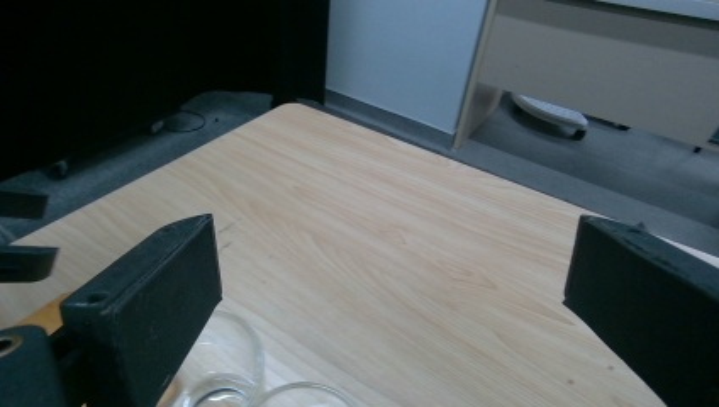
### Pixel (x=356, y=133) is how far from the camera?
563 mm

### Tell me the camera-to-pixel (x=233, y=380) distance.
273 mm

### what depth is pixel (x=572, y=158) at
1668 mm

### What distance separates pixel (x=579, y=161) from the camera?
1646 mm

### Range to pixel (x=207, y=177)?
458 mm

